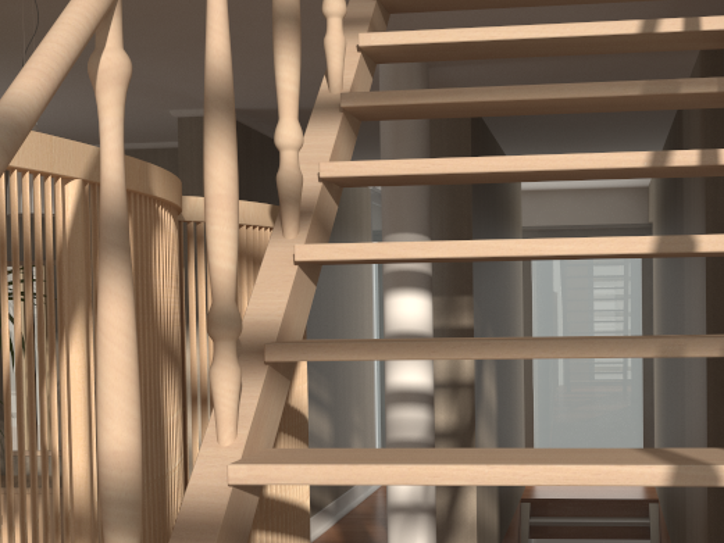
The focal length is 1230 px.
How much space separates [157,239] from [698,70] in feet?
11.2

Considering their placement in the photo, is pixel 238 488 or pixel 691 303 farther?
pixel 691 303

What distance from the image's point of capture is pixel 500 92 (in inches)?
101

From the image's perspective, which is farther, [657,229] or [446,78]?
[657,229]

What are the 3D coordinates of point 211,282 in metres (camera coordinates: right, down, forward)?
(-0.23, 0.02, 1.89)

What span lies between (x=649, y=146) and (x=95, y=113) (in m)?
3.43

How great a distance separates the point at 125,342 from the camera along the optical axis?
4.82ft

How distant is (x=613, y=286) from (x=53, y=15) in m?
6.96

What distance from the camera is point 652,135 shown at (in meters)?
7.19

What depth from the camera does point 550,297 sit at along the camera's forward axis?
10460 millimetres

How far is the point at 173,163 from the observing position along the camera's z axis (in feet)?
24.0

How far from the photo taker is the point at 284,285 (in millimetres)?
2193

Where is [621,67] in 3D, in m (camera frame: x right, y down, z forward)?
(1.08, -0.85, 5.15)

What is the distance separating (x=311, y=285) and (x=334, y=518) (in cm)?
605

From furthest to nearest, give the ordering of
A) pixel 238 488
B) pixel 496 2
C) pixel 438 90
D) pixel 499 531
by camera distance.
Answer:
pixel 499 531
pixel 496 2
pixel 438 90
pixel 238 488

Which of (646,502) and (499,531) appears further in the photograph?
(646,502)

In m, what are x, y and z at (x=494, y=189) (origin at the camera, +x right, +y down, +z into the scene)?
(0.76, -0.47, 7.12)

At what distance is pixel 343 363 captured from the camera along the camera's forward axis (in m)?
8.69

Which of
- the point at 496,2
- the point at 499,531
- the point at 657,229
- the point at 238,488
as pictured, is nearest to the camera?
the point at 238,488

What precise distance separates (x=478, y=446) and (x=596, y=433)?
460 centimetres

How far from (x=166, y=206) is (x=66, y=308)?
0.43 metres

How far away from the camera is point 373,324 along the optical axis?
982cm

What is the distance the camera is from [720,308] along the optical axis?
459 cm
